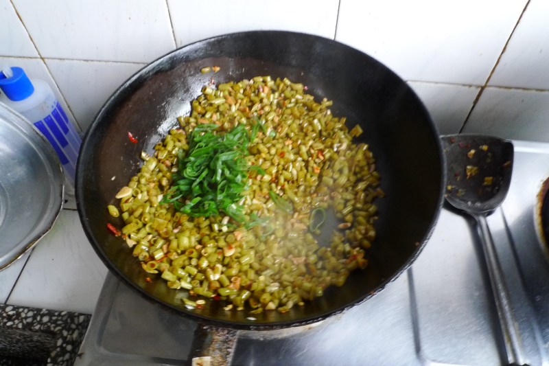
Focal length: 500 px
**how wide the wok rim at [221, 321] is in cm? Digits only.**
31

